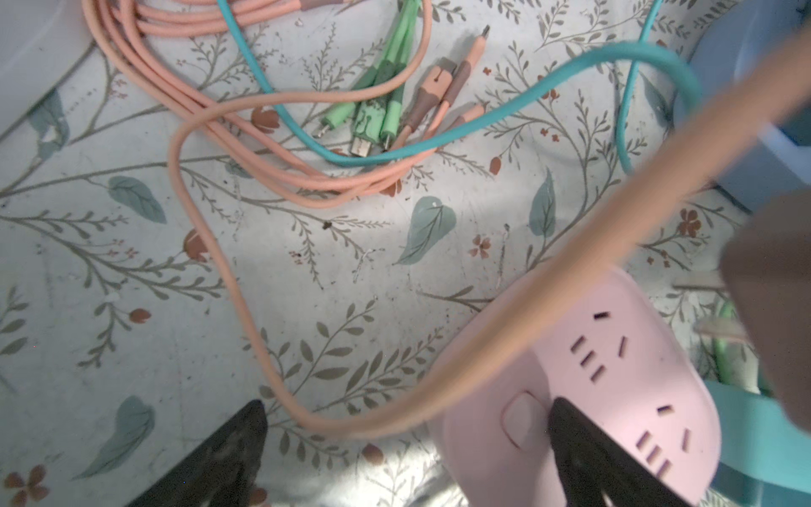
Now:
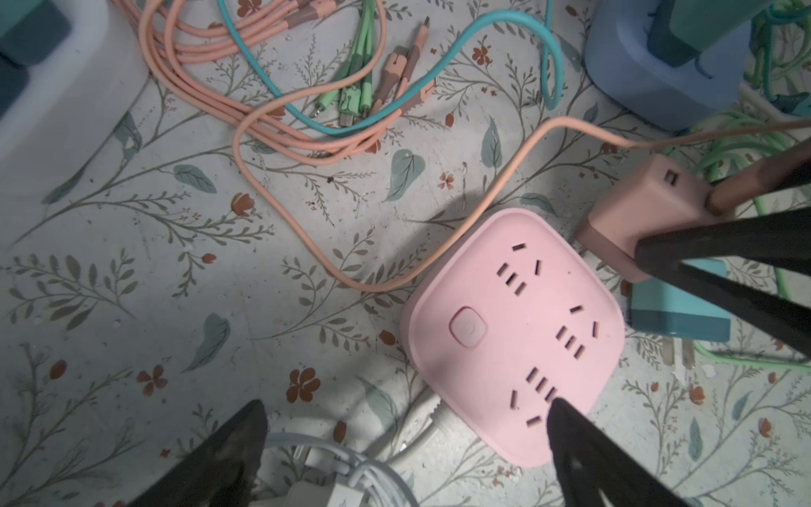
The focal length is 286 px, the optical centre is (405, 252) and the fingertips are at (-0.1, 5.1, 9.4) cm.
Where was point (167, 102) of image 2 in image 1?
[116, 85]
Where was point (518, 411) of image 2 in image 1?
out of view
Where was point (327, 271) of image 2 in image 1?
[304, 352]
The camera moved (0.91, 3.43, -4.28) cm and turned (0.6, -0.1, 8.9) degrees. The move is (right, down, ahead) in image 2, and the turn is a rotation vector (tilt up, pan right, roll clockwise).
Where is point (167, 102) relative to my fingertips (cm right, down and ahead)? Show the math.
Same point in image 1: (116, 85)
Lens distortion: small
With the camera's turn undone = (116, 85) rotated by (-0.6, 0.1, -8.9) degrees = (97, 135)
Disparity in x = 97 − 167 = -70 px
Pixels from centre = 97 − 405 = -308 px
Depth = (focal length × move right − pixels from centre × move ahead) / disparity = (286 × 0.91 − (-308) × (-4.28)) / (-70) = (260.26 − 1318.24) / (-70) = -1057.98 / (-70) = 15.1 cm
Right of the camera ≈ -12.6 cm
Down from the camera ≈ -7.5 cm
From the fingertips = (right, down, depth) − fingertips = (-12.6, -7.5, 15.1) − (-0.1, 5.1, 9.4) = (-12.5, -12.6, 5.7) cm
Between the fingers? no
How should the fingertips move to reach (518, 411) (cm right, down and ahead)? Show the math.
Same point in image 1: out of view, so can't triangulate
Estimated depth ≈ 13.3 cm
Right of the camera ≈ 5.3 cm
Down from the camera ≈ 6.9 cm
From the fingertips = (right, down, depth) − fingertips = (5.3, 6.9, 13.3) − (-0.1, 5.1, 9.4) = (5.4, 1.8, 3.9) cm
Between the fingers? no
